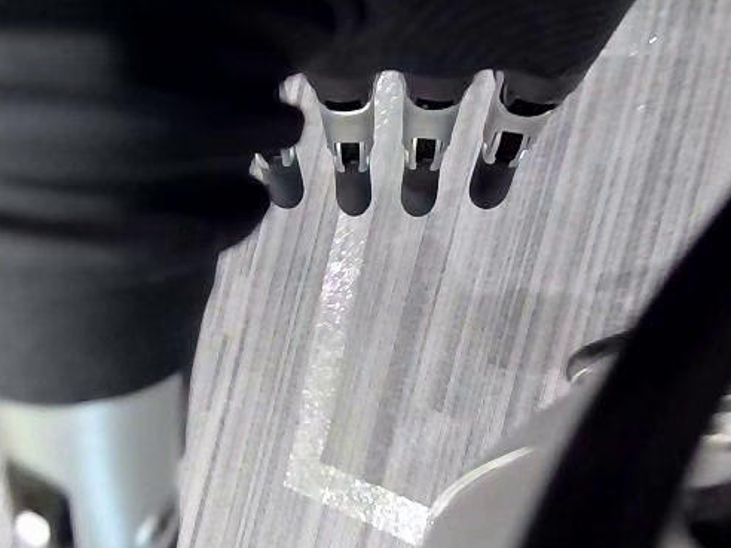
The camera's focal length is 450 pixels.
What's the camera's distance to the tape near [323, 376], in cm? 61.1 centimeters.
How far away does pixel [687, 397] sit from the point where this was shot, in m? 0.072 meters.
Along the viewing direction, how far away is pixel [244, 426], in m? 0.648 meters.
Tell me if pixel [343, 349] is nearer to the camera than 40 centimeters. Nope.
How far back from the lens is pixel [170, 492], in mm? 68 millimeters.
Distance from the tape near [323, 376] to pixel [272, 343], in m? 0.088 meters.
